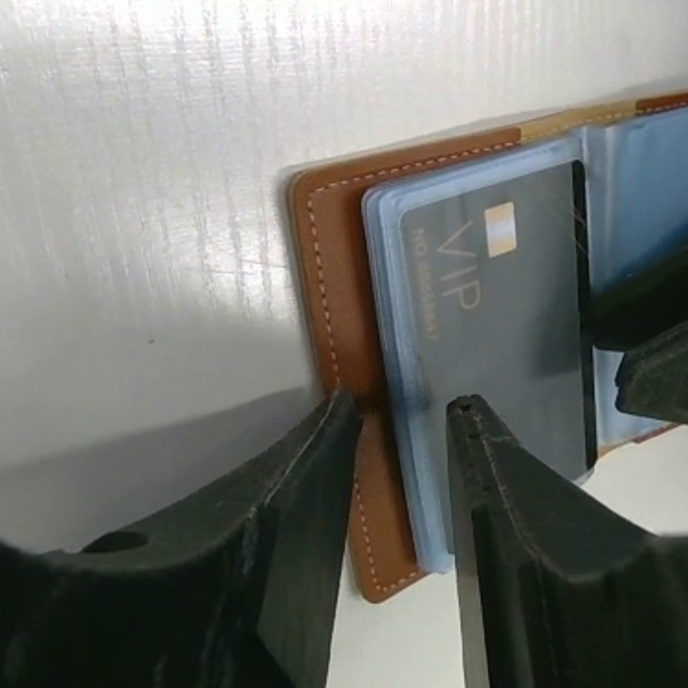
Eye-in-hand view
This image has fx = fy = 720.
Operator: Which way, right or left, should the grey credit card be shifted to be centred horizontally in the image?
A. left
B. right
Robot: A. left
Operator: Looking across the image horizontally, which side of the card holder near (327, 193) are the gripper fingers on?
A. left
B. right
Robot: B. right
